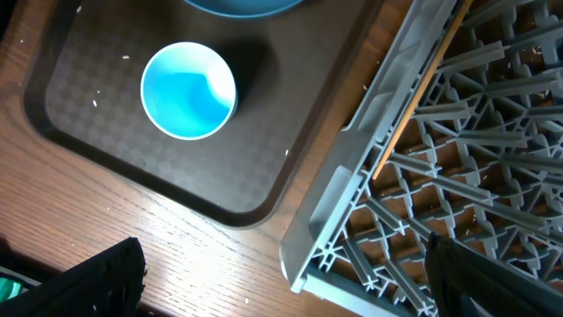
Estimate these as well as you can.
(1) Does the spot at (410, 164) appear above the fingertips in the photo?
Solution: Yes.
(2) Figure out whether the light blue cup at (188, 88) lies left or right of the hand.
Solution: Left, judging by the image.
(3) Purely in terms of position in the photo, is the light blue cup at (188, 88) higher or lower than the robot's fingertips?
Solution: In the photo, the light blue cup at (188, 88) appears higher than the robot's fingertips.
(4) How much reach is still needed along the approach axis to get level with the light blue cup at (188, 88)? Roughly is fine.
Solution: I'd say 20cm.
